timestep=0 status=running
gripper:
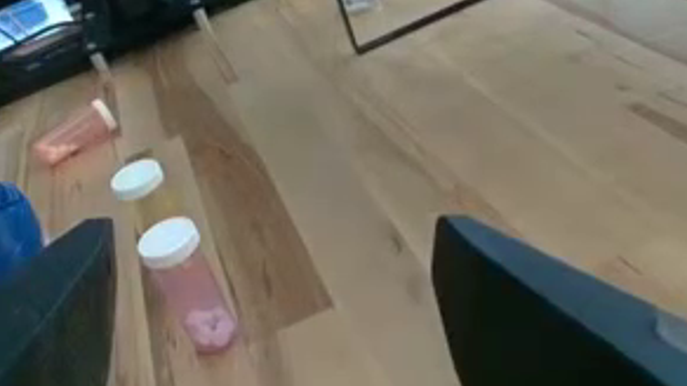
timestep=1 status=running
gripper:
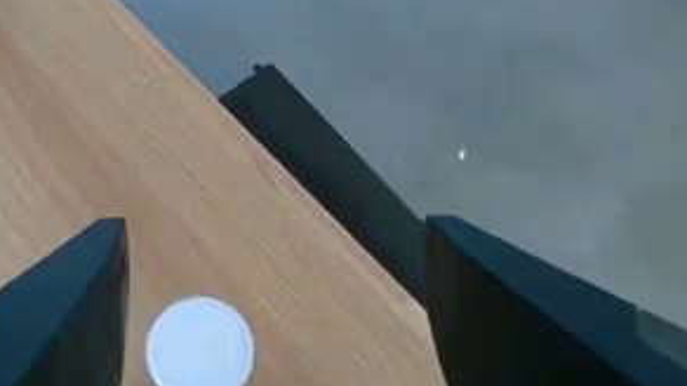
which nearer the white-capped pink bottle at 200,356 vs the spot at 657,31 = white-capped pink bottle at 200,356
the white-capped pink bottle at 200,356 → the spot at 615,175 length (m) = 1.36
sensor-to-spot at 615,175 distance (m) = 1.45
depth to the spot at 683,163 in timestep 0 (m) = 0.37
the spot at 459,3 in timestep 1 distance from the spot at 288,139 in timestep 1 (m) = 0.84
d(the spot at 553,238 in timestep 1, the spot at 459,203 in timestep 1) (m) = 0.16
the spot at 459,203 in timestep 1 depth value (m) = 1.37
